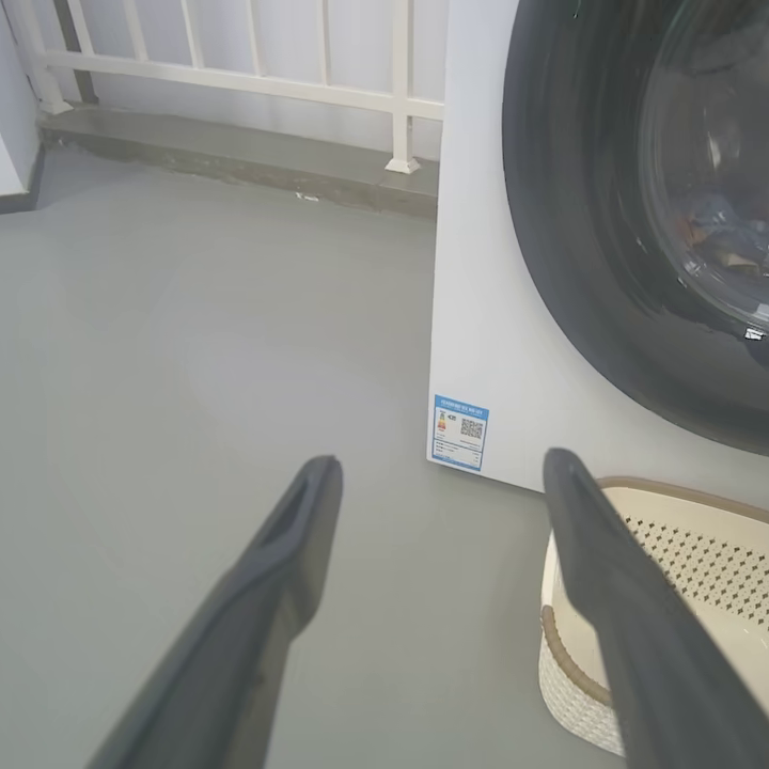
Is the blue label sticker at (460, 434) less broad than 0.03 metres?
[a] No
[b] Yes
[a] No
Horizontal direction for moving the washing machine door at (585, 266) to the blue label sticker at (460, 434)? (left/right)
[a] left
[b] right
[a] left
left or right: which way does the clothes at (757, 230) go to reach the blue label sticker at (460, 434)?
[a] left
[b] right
[a] left
